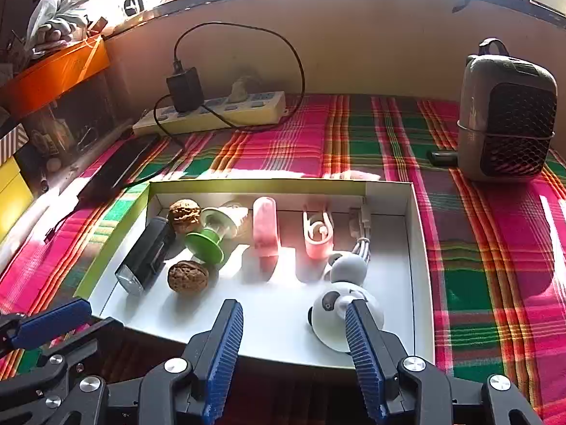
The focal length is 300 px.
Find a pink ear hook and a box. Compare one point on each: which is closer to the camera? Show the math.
Pink ear hook: pixel (318, 230), depth ≈ 22.5 cm
Box: pixel (275, 302), depth ≈ 20.1 cm
Depths: 20.1 < 22.5
Answer: box
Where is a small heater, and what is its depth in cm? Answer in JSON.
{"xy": [510, 97], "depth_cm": 19.3}
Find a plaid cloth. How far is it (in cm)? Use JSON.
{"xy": [539, 300], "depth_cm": 16.7}
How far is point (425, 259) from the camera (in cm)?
16.7
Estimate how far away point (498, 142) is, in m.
0.22
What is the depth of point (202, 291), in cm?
21.3
